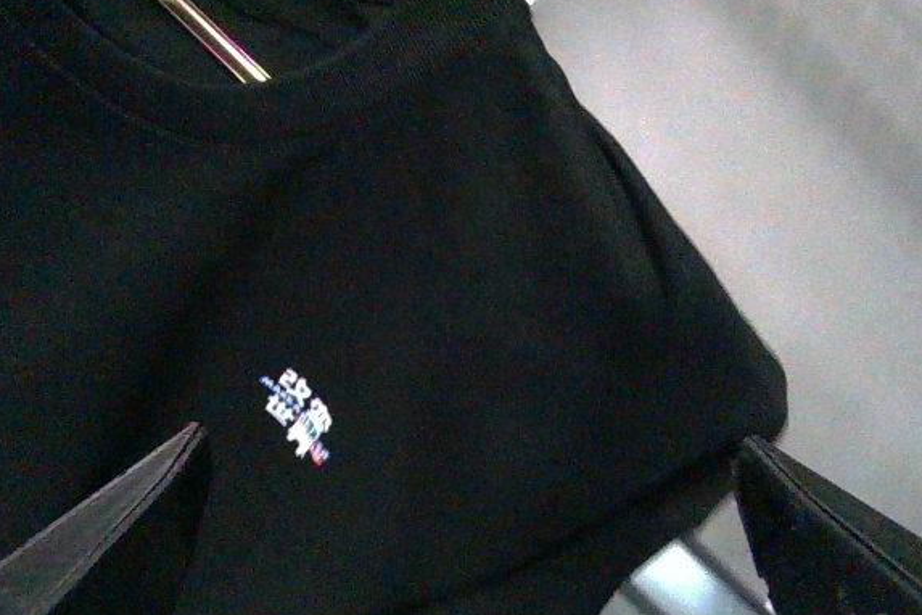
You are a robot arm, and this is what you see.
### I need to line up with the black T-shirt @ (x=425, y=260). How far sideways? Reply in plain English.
Something like 0.4 cm left.

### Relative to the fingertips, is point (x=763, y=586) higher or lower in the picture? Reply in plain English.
Point (x=763, y=586) is lower in the picture.

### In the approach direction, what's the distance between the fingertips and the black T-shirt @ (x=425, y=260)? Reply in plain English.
Approx. 11.7 cm.

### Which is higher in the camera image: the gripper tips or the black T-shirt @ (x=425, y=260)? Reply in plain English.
In the camera image, the black T-shirt @ (x=425, y=260) appears higher than the gripper tips.

